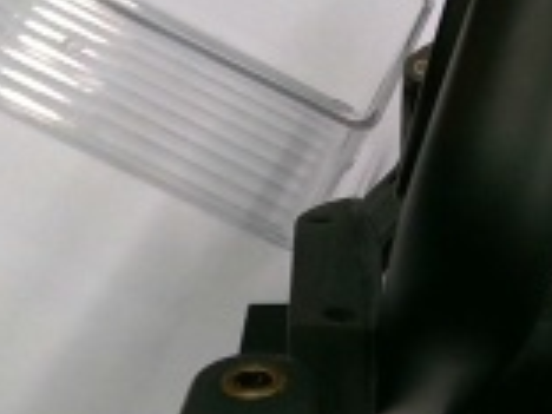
The case at (504, 164) from the ribbed tray at (79, 5), distance?
The distance is about 327 millimetres.
camera to the spot at (514, 256) distance pls
The camera is 67 millimetres from the spot at (514, 256).
Report the depth value at the case at (504, 164).
The camera is 64 millimetres from the case at (504, 164).
Depth estimate for the ribbed tray at (79, 5), please.
362 millimetres or so.
Depth to the spot at (242, 139), please.
Approximately 338 millimetres.
Report the depth value at the spot at (23, 207).
I'd say 290 millimetres.
